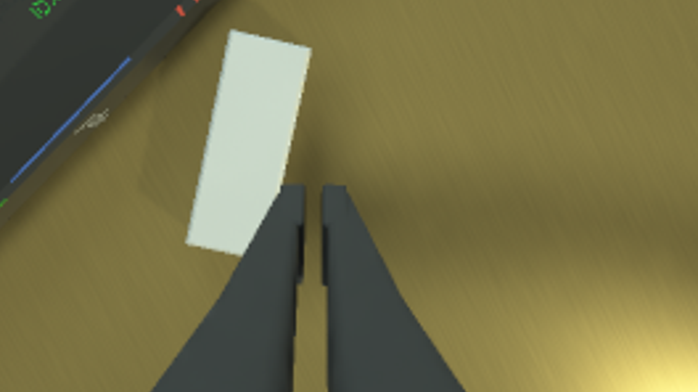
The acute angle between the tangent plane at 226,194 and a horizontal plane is 0 deg.
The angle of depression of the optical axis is 80 deg.
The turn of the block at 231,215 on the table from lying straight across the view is 77 deg.
